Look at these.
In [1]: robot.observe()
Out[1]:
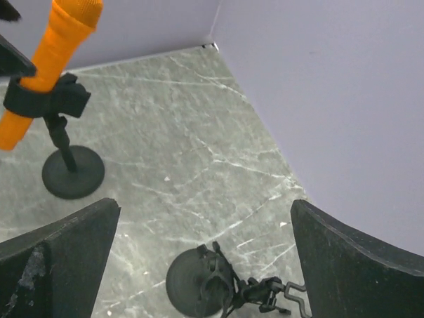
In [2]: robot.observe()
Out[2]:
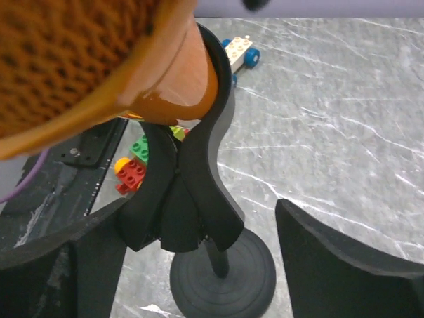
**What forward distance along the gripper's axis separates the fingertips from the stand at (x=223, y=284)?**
2.7 cm

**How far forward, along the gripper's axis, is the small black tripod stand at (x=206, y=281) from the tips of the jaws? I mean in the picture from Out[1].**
4.7 cm

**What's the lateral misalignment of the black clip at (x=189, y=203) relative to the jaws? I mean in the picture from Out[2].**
0.6 cm to the left

